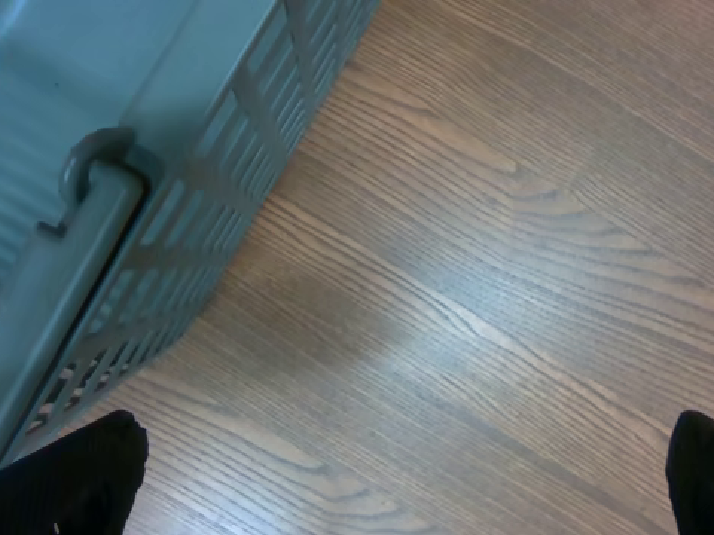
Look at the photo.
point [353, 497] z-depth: 15.0 inches
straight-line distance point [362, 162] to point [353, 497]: 10.4 inches
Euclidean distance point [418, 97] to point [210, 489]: 13.8 inches
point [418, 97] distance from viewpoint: 15.2 inches
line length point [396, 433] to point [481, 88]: 11.3 inches
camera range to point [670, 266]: 15.0 inches
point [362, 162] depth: 15.2 inches
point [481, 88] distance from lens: 15.2 inches
